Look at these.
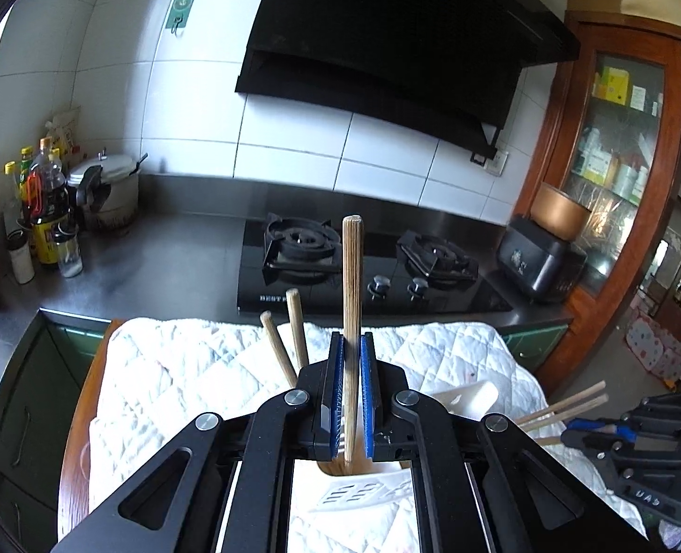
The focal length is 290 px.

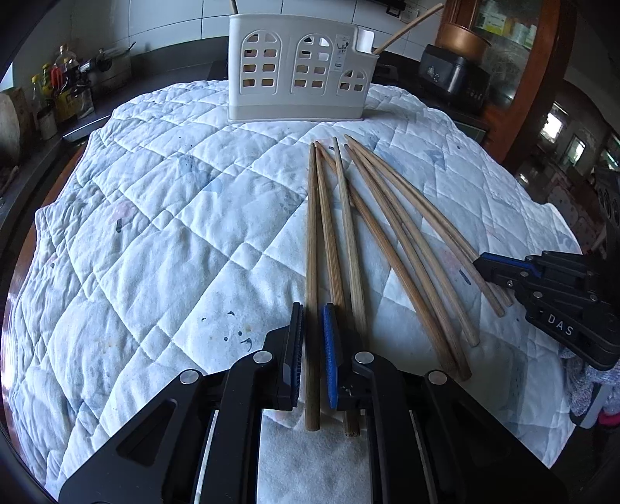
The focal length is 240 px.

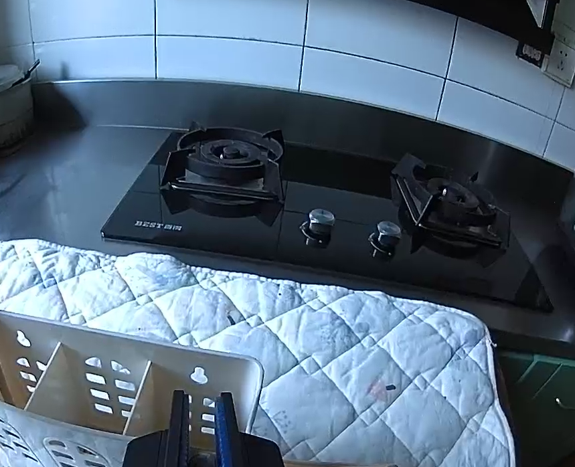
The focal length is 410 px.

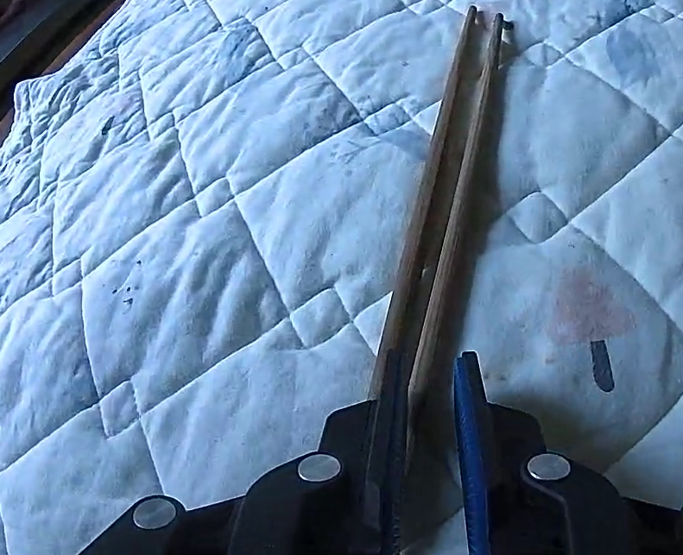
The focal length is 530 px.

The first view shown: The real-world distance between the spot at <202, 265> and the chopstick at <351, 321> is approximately 57.5 cm.
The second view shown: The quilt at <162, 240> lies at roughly 14.0 cm from the camera.
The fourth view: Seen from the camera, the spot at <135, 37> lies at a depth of 34.5 cm.
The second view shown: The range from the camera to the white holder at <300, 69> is 22.0 cm.
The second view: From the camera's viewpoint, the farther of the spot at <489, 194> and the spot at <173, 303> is the spot at <489, 194>.
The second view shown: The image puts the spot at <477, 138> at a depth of 78.2 cm.
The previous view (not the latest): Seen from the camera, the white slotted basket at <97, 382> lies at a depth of 23.8 cm.
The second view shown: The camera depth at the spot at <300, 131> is 25.4 cm.
